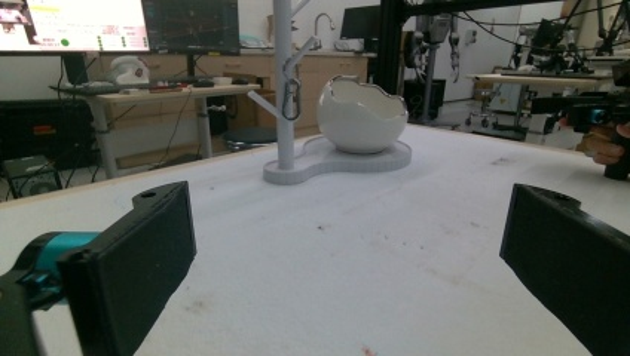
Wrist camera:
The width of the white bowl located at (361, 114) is 0.122 m.
